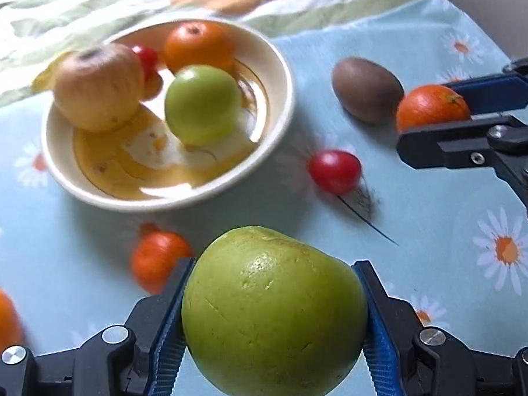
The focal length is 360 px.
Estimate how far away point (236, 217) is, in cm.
23.5
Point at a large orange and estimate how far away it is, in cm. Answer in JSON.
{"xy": [431, 104], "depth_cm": 14.7}
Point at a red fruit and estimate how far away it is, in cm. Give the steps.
Location: (334, 172)
Edges: (307, 162), (359, 179)
Apparent size = sqrt((359 - 307)**2 + (179 - 162)**2) = 55 px
True size ~ 3.6 cm
Distance from the camera = focal length * true size / apparent size = 360 * 3.6 / 55 = 23.6 cm
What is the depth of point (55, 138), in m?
0.237
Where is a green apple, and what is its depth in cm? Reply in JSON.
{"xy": [273, 312], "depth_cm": 7.2}
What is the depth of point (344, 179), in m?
0.229
